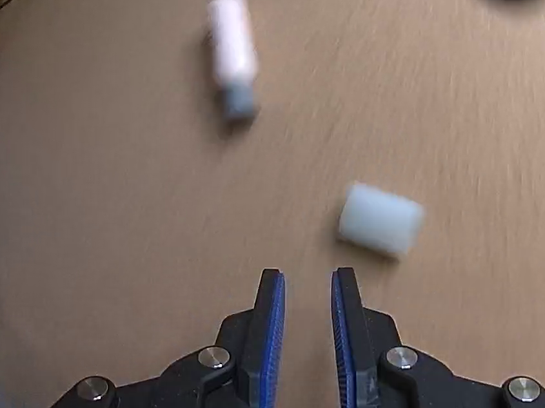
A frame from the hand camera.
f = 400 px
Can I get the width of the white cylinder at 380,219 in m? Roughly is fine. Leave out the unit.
0.03
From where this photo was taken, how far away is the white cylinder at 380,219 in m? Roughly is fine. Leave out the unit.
0.15
